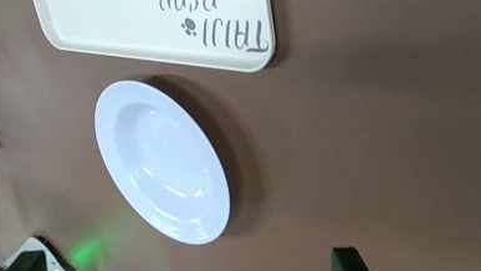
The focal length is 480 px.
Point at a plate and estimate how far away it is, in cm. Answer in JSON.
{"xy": [162, 160], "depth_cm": 61.0}
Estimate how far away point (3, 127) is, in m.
0.929
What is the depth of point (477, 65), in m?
0.331
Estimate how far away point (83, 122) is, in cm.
71.9
